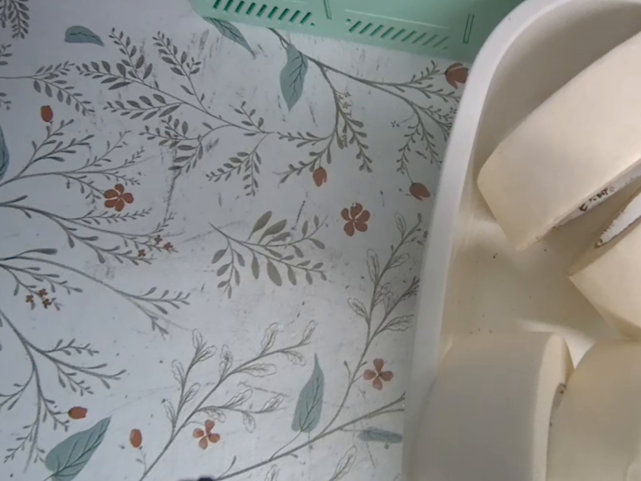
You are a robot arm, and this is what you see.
Operator: does the camera sit more than 370 millimetres from the spot at pixel x=627, y=349
True or false?
Robot: False
Operator: The spot at pixel x=627, y=349 from the spot at pixel x=121, y=273, distance (mm)?
Robot: 248
Operator: Ranking the spot at pixel x=518, y=132 and the spot at pixel x=316, y=285 by distance from the camera, which comes out farther?
Robot: spot at pixel x=316, y=285
Operator: Determine the distance from the spot at pixel x=93, y=379 to the spot at pixel x=316, y=285. (in mm)
Robot: 115
Operator: Can you tell how far the spot at pixel x=93, y=379 is from the camera (mm)?
Robot: 272
Operator: What's the range from the camera to the spot at pixel x=325, y=341 (mm)?
Robot: 258
Operator: Work out how far the spot at pixel x=121, y=273 is from the camera's viewpoint. (in mm)
Robot: 283
